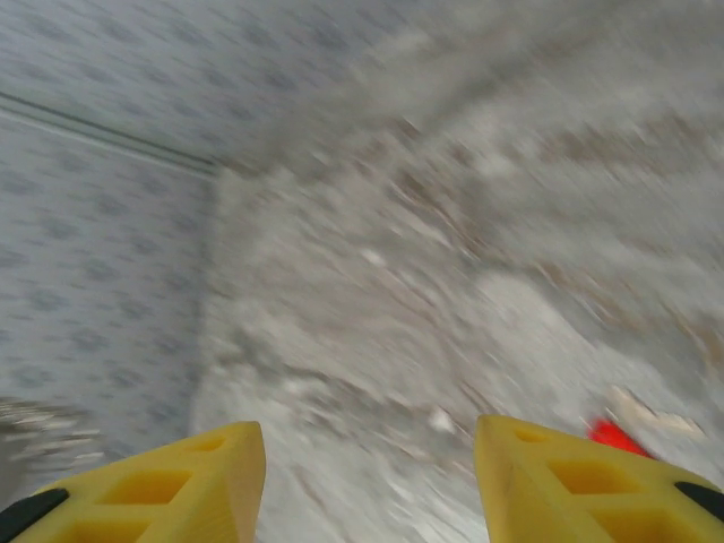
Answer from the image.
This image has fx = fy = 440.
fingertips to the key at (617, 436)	0.246m
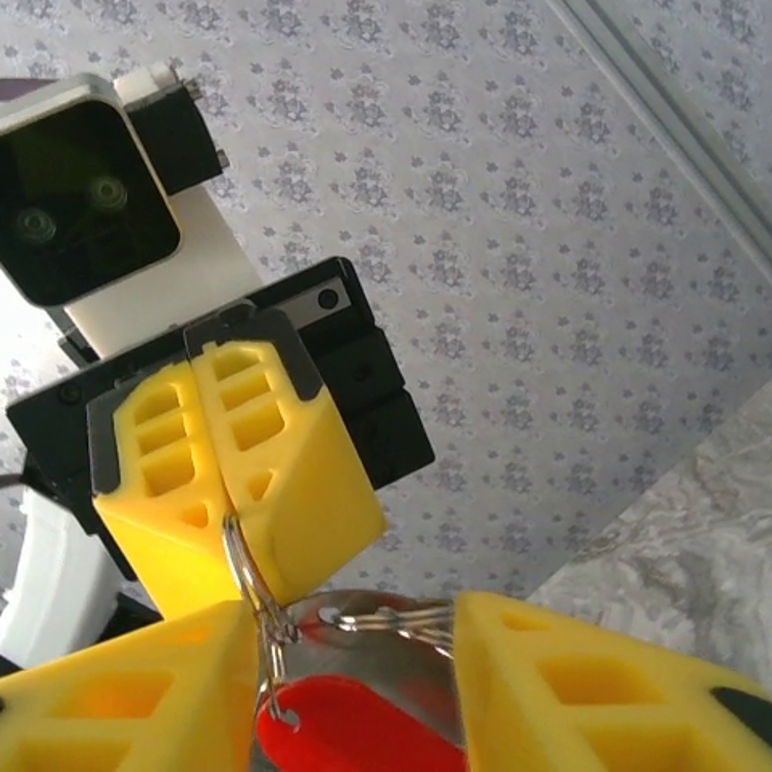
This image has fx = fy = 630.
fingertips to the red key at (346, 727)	0.020m
